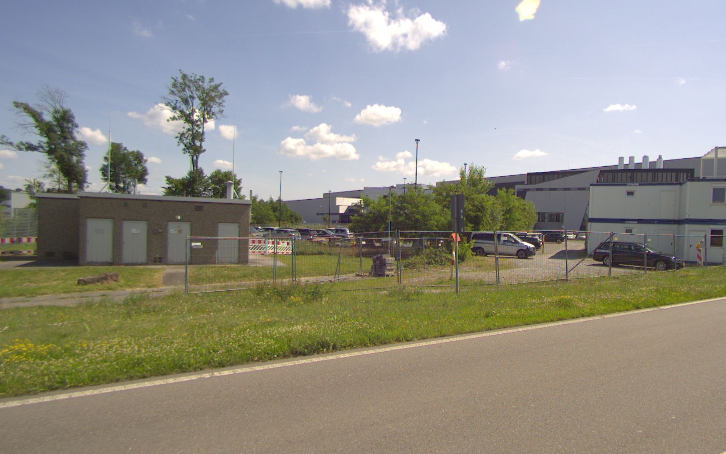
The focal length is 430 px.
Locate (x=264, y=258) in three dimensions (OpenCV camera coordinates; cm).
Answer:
(-555, 175, 2465)

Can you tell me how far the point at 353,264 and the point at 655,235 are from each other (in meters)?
23.8

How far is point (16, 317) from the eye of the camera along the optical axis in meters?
8.33

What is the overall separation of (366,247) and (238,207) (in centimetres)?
1199

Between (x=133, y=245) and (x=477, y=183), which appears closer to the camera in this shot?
(x=133, y=245)

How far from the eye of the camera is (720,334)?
6.26m

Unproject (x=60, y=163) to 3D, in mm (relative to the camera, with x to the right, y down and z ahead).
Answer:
(-41517, -8401, 61286)

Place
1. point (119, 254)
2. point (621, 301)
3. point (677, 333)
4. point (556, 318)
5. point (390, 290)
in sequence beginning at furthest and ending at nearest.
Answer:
point (119, 254)
point (390, 290)
point (621, 301)
point (556, 318)
point (677, 333)

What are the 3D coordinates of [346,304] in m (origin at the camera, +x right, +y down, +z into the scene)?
(-0.34, 1.57, 9.05)

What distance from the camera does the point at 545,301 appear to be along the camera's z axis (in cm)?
893

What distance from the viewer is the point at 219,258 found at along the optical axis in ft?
75.3

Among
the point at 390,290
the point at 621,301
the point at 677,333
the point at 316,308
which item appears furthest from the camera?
the point at 390,290

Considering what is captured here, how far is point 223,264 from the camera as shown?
2094cm

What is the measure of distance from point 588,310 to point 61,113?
7228 cm

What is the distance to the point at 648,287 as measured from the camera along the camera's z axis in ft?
35.6

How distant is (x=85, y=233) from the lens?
20.7 m

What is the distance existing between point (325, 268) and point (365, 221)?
605 inches

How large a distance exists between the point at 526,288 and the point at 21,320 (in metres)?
11.0

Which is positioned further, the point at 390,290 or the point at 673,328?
the point at 390,290

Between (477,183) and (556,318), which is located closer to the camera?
(556,318)

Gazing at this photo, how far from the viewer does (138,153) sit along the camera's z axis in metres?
71.5

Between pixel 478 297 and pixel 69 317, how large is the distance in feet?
26.5

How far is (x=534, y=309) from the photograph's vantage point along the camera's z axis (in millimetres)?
7924
